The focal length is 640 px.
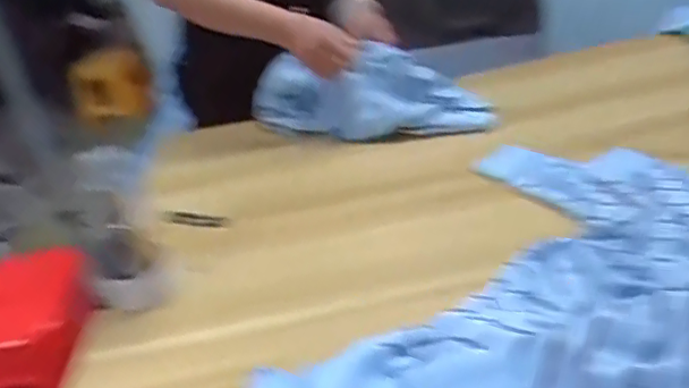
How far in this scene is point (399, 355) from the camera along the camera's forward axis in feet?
1.95

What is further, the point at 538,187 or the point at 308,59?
the point at 308,59

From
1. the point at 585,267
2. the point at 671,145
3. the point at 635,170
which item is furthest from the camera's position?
the point at 671,145

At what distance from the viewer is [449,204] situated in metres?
0.87

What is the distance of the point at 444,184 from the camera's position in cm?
88.7

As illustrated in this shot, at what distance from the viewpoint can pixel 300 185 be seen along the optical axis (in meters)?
0.95

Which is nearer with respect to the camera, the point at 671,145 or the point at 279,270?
the point at 279,270

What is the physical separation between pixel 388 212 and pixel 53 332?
642 mm

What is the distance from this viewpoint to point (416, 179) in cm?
90.2

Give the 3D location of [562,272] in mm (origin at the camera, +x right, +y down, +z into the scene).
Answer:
(228, 82, 670)

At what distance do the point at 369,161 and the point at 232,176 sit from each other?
23.4 cm

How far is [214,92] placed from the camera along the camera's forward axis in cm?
111.1

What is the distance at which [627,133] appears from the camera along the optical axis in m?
1.02

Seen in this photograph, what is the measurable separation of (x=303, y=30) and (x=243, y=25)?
101 mm

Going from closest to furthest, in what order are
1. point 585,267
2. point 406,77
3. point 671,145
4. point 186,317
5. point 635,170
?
point 585,267 → point 186,317 → point 635,170 → point 671,145 → point 406,77

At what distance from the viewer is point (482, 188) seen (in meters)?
0.86

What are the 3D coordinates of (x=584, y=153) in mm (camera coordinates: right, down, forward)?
(413, -69, 1107)

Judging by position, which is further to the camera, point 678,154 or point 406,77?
point 406,77

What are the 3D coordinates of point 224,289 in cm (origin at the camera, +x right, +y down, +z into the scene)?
(-13.5, 10.8, 72.2)

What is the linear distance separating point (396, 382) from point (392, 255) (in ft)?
0.63

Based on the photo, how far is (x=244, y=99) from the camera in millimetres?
1081

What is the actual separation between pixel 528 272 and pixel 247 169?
499 millimetres

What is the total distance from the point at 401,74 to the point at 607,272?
0.50 metres
